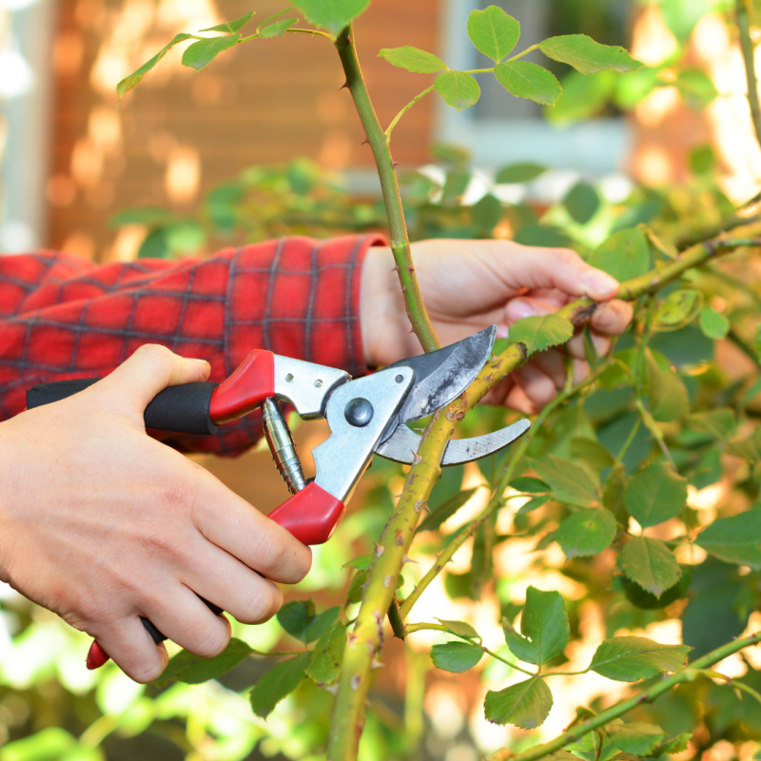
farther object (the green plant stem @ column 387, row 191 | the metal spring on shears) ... the metal spring on shears
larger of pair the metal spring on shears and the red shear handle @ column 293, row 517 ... the red shear handle
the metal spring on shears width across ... 1.0cm
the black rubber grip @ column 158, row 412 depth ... 40.9cm
